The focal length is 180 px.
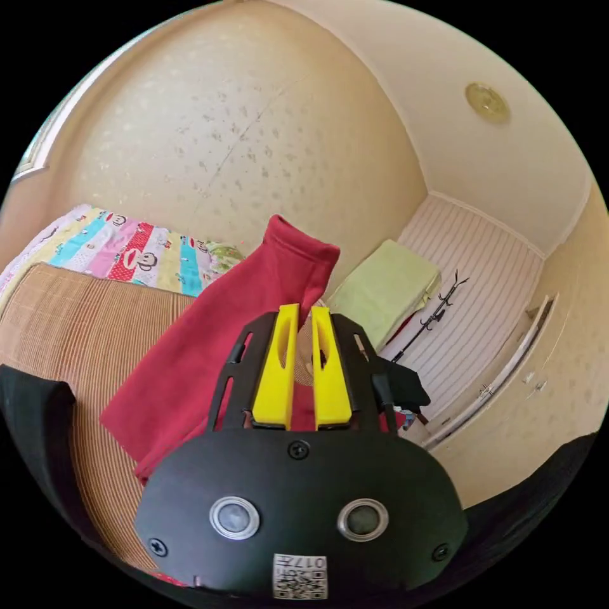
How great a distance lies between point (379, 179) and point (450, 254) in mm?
1427

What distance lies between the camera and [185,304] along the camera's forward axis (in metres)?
0.59

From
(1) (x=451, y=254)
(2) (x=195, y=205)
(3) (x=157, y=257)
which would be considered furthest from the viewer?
(1) (x=451, y=254)

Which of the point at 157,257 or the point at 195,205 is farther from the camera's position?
the point at 195,205

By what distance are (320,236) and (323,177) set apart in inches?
23.08

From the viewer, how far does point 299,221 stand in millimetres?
1519

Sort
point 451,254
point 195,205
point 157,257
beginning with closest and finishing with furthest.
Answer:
1. point 157,257
2. point 195,205
3. point 451,254

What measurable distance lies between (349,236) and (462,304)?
1.73 m

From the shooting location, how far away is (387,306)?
205.9 centimetres

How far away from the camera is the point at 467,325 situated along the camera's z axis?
1.75 meters

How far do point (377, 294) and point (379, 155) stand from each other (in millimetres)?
1636

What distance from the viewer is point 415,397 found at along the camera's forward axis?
699 mm

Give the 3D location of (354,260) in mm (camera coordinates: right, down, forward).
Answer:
(631, -665, 2300)

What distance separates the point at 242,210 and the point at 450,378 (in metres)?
2.96

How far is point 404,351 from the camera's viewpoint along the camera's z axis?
223.3 centimetres

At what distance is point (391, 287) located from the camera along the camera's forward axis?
2.08 m

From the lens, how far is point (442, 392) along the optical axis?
1.83 metres

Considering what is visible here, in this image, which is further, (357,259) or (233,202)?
(357,259)

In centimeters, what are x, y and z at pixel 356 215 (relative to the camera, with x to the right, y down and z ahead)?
(55.0, -106.3, 180.7)

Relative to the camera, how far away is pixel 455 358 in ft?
5.92

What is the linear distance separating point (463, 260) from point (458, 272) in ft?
0.64

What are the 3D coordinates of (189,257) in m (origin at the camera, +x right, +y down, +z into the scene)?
(-0.690, -0.304, 0.886)

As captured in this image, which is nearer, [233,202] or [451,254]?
[233,202]
